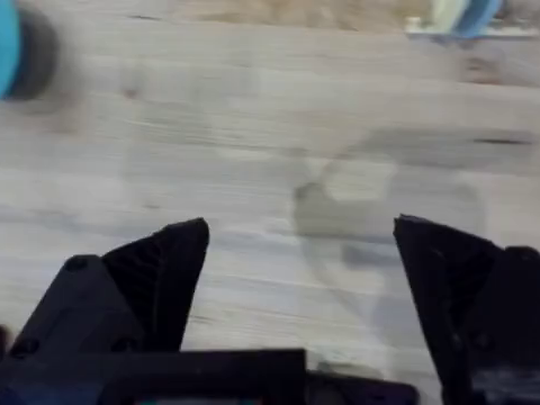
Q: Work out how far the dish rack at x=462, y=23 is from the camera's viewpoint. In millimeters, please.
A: 360
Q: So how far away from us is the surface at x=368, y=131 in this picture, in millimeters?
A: 439
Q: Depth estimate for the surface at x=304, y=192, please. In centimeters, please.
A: 45.6
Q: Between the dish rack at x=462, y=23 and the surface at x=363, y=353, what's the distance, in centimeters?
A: 35.8
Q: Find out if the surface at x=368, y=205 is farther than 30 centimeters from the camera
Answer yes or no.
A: Yes
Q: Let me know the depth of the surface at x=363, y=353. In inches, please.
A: 18.3
